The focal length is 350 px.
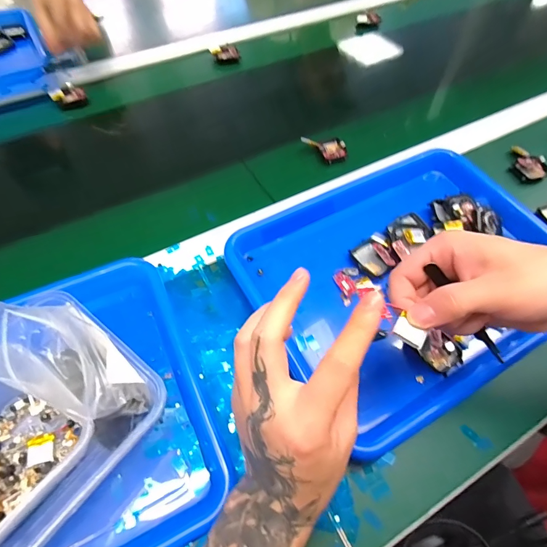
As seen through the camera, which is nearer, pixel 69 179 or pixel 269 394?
pixel 269 394

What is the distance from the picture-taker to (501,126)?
39.55 inches

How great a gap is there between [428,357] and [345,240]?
0.510 ft

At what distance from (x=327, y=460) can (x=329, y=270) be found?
216 mm

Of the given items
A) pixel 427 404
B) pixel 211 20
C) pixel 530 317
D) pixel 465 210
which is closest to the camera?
pixel 530 317

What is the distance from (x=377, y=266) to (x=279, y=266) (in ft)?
0.349

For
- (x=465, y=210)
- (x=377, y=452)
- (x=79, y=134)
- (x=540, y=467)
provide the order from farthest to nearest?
(x=79, y=134)
(x=540, y=467)
(x=465, y=210)
(x=377, y=452)

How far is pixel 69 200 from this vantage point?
1070 millimetres

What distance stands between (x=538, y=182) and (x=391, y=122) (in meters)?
1.042

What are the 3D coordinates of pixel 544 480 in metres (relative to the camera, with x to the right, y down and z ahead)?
(0.618, 0.473, 0.798)

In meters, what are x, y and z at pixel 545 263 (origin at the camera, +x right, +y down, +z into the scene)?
(0.168, -0.006, 0.216)

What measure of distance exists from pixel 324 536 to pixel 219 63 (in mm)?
698

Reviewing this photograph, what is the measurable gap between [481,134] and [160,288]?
3.639 ft

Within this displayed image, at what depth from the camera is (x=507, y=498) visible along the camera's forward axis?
1.391 feet

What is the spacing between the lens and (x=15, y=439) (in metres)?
0.284

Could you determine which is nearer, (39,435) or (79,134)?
(39,435)

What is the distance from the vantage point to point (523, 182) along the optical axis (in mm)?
461

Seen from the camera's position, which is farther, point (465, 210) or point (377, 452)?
point (465, 210)

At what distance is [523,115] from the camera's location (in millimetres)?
954

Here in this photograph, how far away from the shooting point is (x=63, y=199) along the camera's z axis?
1.066 meters

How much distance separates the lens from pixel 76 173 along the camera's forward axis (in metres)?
1.055

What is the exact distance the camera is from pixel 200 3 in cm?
219.5

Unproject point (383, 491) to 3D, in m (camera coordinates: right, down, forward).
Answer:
(0.090, 0.177, 0.284)
